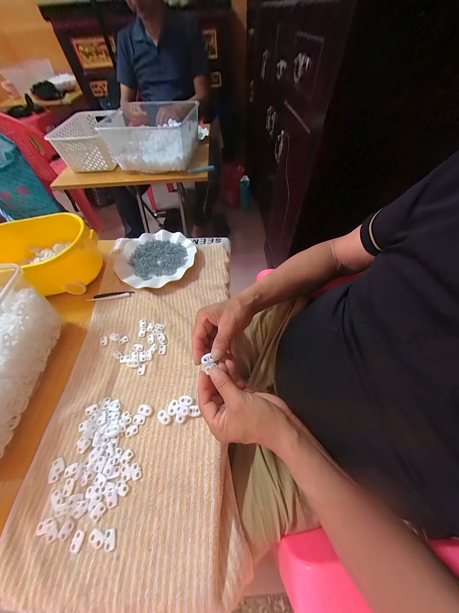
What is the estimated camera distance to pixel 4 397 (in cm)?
27.4

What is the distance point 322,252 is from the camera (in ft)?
1.275

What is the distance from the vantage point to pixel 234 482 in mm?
306

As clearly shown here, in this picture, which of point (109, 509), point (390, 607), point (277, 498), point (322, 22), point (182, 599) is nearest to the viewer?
point (390, 607)

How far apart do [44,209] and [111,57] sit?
87.1 cm

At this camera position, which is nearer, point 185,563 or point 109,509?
point 185,563

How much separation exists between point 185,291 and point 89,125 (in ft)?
3.420

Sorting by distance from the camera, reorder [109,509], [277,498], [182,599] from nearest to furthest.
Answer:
[182,599] < [109,509] < [277,498]

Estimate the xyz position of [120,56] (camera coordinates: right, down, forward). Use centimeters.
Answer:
(-55.2, -126.4, 97.8)

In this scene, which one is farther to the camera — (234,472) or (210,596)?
(234,472)

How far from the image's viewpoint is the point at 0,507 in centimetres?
29.0

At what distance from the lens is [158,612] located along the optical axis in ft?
0.677

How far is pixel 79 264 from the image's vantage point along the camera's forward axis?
1.321ft

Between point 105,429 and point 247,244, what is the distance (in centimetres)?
165.9

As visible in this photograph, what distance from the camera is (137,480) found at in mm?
263

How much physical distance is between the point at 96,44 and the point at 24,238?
1.318 meters

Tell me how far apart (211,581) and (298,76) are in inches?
37.90

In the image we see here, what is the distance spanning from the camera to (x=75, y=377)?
339mm

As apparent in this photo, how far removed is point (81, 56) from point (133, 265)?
1543mm

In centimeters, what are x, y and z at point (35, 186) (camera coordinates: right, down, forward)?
(-92.8, -57.4, 92.1)

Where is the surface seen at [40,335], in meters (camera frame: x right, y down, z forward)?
(-0.327, 0.051, 0.334)

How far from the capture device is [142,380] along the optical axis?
0.333 meters

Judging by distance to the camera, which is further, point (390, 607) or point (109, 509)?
point (109, 509)
